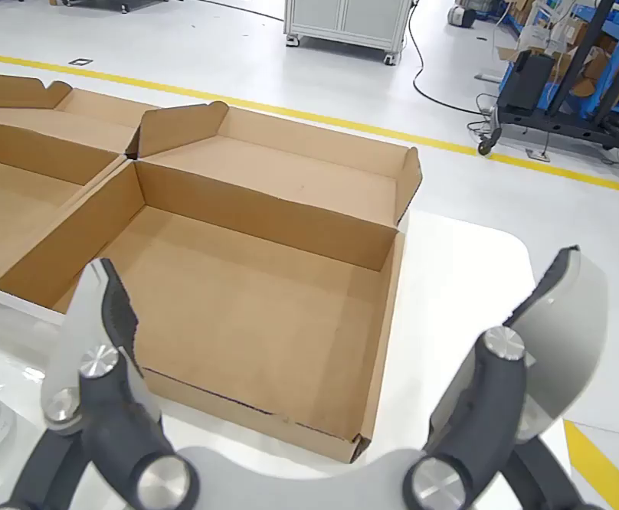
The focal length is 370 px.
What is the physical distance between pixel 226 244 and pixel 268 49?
9.939ft

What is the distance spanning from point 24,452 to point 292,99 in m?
2.26

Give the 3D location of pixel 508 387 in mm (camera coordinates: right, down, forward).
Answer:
(42, 28, 77)

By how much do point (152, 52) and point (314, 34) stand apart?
4.306ft

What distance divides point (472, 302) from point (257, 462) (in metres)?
0.28

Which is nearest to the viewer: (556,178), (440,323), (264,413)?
(264,413)

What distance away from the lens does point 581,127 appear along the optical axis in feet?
5.97

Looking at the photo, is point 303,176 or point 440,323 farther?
point 303,176

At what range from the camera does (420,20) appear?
4001mm

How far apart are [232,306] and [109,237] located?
17.0 centimetres

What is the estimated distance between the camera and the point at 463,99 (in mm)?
2477

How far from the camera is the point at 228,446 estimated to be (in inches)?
11.41

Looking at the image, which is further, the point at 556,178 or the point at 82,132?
the point at 556,178

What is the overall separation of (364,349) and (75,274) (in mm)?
307

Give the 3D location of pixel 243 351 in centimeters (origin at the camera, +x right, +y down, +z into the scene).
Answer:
(-6.5, 9.1, 35.2)

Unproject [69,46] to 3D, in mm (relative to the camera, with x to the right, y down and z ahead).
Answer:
(-1780, -1531, 2576)

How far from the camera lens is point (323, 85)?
2.48m

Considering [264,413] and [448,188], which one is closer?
[264,413]

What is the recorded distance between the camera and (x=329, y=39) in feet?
9.77

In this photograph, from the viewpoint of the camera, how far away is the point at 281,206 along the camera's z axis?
1.363 feet

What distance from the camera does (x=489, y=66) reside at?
3122 mm

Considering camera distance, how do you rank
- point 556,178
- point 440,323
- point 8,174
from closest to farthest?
point 440,323 < point 8,174 < point 556,178

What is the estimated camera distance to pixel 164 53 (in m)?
2.63
